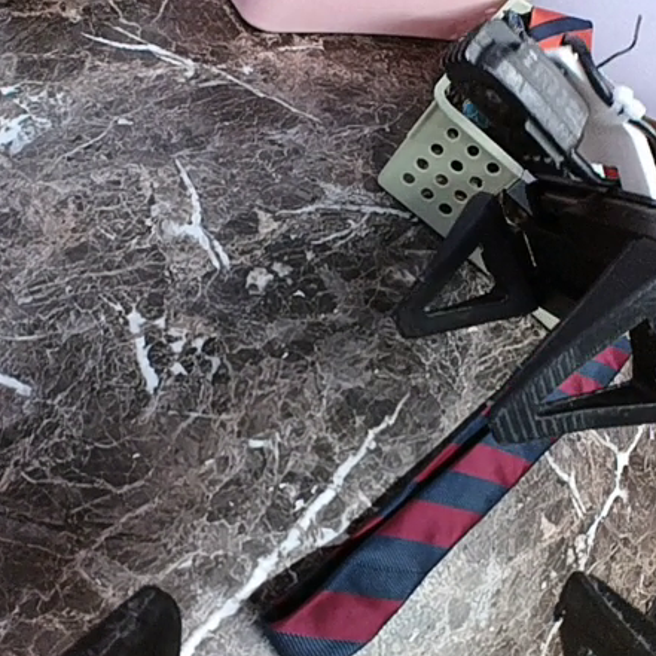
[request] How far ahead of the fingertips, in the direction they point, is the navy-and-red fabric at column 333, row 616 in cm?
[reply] About 6.9 centimeters.
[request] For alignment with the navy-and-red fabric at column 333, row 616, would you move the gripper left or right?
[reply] Easy: left.
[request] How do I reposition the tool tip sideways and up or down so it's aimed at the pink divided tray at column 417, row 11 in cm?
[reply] Correction is 4.4 centimeters right and 19.4 centimeters up.
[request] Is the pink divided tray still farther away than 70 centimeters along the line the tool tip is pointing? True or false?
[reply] False.
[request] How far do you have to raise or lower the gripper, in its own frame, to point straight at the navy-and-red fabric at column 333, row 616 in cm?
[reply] The navy-and-red fabric at column 333, row 616 is 9.7 centimeters down.
